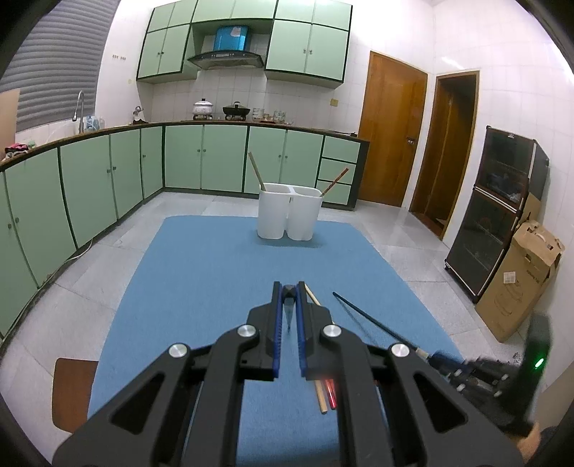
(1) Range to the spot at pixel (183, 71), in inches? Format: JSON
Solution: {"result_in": 66.6}
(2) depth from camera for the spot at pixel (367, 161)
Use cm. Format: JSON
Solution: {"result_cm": 261.9}
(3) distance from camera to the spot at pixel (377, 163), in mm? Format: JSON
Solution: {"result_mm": 2634}
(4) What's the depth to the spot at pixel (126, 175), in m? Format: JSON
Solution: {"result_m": 1.427}
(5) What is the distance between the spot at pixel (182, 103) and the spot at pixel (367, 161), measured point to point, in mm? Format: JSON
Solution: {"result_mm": 2514}
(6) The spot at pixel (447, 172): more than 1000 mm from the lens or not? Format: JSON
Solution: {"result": true}
